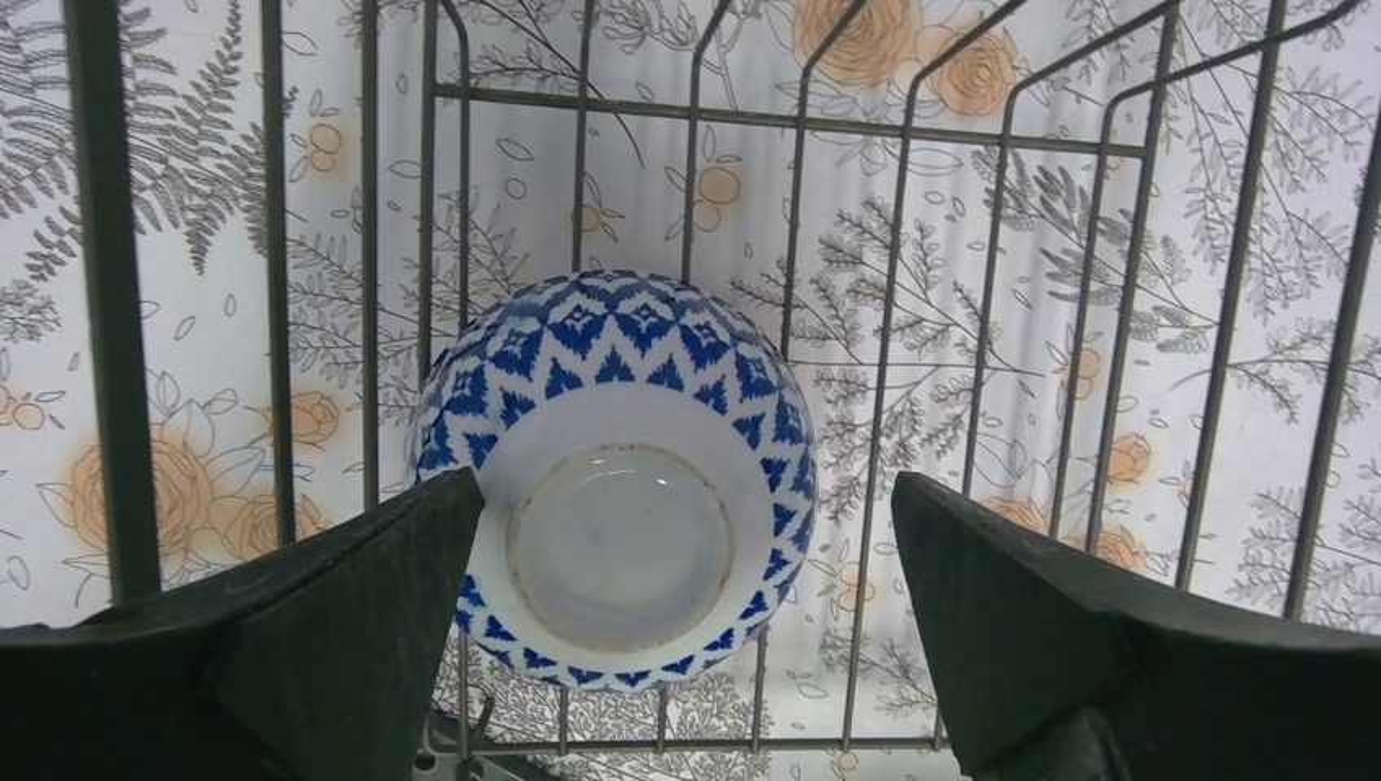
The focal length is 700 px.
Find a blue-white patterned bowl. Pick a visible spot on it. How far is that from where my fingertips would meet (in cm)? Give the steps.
Where the fingertips would meet: pixel (683, 486), depth ≈ 14.9 cm
Blue-white patterned bowl: pixel (616, 402), depth ≈ 14.6 cm
Ahead = object depth - fingertip depth = 14.6 - 14.9 = -0.3 cm
Right of the fingertips ≈ -1.4 cm
Down from the fingertips ≈ -1.8 cm
Straight-line distance = √(ahead² + right² + down²) = √((-0.3)² + (-1.4)² + (-1.8)²) = 2.3 cm
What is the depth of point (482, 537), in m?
0.148
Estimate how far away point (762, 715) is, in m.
0.246
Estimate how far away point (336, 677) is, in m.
0.088
